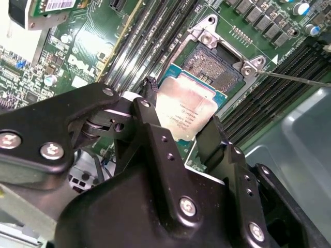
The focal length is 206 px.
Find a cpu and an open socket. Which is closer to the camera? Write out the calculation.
Cpu: at (188, 103), depth ≈ 13.9 cm
Open socket: at (216, 66), depth ≈ 18.1 cm
Compare the depths: 13.9 < 18.1
Closer: cpu
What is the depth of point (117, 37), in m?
0.174
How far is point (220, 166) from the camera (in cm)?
11.3
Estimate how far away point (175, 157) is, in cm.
7.9
